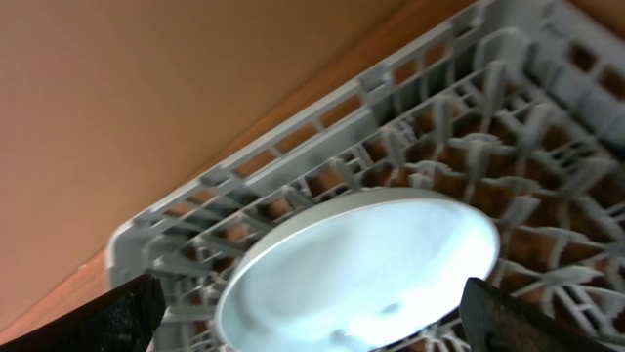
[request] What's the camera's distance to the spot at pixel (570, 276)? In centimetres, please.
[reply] 23.6 cm
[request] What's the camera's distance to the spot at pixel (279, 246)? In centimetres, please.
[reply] 16.4 cm
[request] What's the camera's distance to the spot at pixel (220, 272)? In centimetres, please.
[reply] 37.7 cm
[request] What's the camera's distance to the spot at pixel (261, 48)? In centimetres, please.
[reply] 38.0 cm
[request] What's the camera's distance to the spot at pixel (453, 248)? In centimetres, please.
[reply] 21.6 cm
